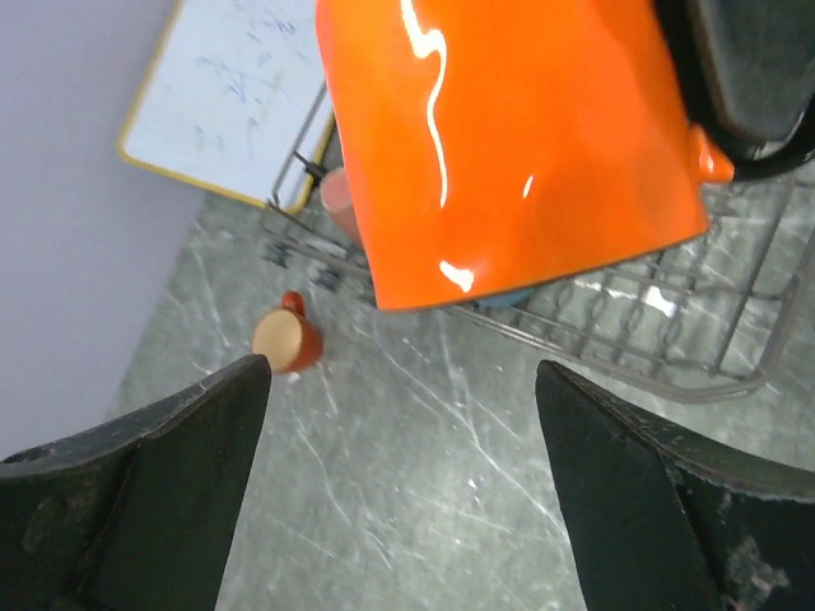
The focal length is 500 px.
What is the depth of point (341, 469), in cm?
48.1
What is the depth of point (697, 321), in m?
0.377
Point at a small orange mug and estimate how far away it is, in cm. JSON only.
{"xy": [287, 337], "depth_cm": 48.4}
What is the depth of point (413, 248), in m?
0.112
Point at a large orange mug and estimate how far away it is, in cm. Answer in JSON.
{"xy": [525, 149], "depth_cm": 9.7}
